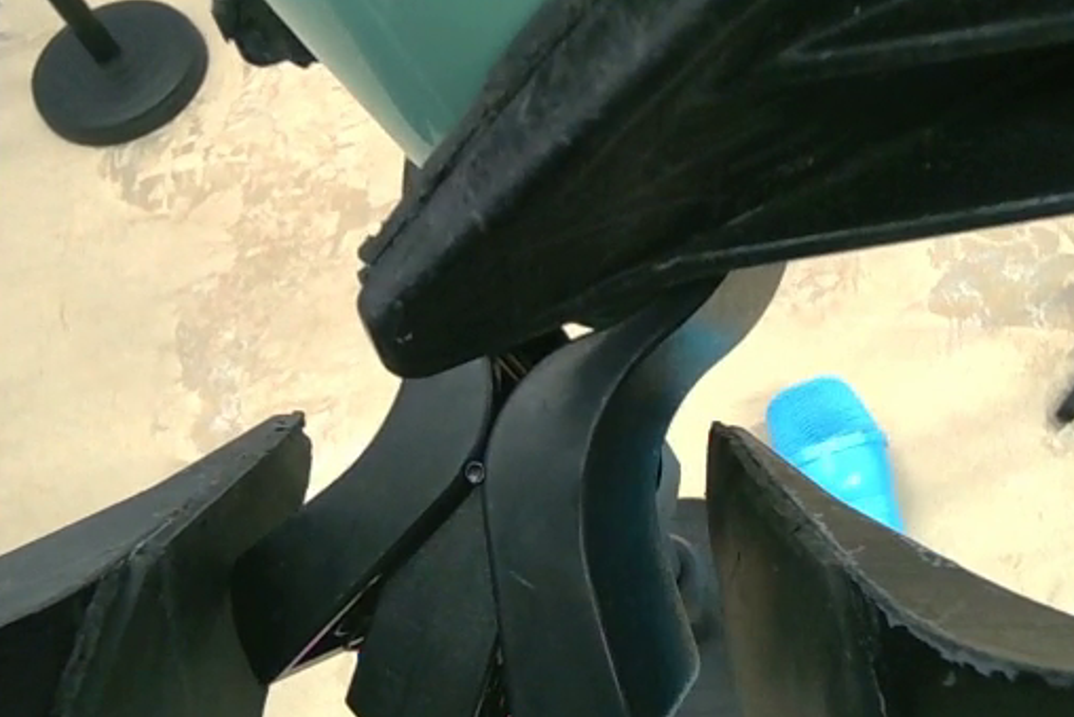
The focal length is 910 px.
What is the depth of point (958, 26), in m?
0.069
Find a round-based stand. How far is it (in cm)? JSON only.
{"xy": [110, 100], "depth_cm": 55.0}
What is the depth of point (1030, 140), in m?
0.083
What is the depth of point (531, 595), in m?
0.099
